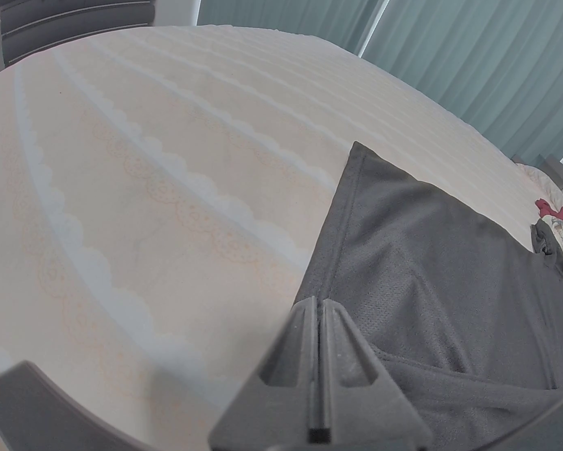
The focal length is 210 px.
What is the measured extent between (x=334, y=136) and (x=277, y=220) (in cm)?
14.5

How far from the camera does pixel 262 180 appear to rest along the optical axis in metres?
0.151

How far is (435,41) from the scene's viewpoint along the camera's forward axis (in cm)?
77.8

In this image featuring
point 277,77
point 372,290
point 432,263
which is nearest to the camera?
point 372,290

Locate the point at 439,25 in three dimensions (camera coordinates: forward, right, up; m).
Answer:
(0.696, 0.928, 1.206)

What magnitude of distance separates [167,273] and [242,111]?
17.5cm

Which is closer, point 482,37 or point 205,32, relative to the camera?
point 205,32

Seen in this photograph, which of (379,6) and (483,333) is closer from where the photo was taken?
(483,333)

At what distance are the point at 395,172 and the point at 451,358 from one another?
0.165m

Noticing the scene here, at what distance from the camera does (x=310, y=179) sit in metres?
0.166

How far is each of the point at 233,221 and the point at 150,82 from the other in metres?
0.212

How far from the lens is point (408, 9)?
72.9 centimetres

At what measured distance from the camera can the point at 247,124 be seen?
0.189 metres

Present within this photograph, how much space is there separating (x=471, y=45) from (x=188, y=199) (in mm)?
1693

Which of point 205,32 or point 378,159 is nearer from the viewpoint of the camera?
point 378,159

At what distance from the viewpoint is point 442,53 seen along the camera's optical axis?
80.3cm

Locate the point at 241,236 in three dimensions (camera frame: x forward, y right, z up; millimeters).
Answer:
(121, -23, -7)

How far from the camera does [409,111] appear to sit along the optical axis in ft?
1.435

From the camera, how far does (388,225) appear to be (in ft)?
0.477

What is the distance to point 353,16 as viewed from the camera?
3.044ft

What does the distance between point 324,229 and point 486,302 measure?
160mm

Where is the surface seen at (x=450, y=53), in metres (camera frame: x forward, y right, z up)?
(0.777, 1.030, 1.061)

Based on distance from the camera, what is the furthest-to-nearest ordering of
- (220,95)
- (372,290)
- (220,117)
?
(220,95) → (220,117) → (372,290)
